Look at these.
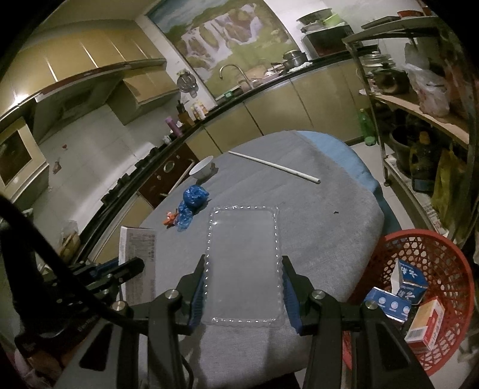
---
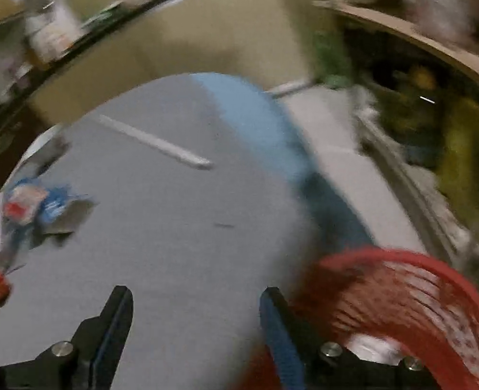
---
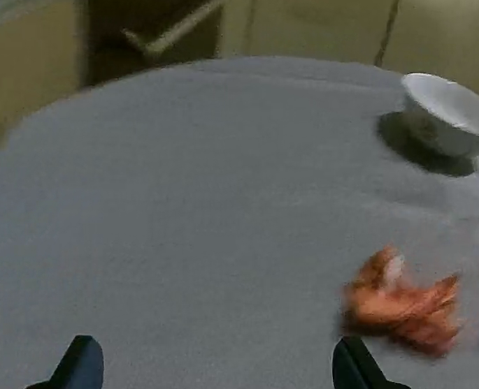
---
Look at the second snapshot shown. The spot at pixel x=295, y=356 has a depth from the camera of 3 inches.
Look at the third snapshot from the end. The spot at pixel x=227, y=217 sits 4 inches from the camera.
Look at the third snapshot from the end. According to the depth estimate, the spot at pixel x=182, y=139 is 48 inches from the camera.
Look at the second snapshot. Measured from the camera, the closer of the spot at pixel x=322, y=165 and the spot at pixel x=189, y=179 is the spot at pixel x=189, y=179.
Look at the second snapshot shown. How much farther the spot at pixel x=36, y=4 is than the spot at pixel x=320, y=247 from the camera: 43 inches.
